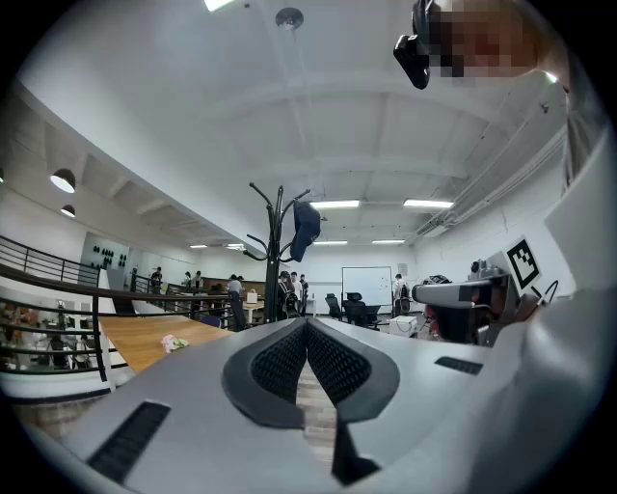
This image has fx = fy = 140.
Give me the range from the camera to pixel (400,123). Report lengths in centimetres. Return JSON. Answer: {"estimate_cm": 175.9}
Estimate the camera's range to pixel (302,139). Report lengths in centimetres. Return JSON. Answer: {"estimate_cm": 225.7}
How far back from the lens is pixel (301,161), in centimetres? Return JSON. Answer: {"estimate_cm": 271.8}
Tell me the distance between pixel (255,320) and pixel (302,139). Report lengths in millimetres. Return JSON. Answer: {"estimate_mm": 3440}
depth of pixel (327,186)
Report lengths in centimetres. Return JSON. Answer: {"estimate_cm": 337.8}
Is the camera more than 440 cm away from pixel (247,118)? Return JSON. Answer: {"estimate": false}
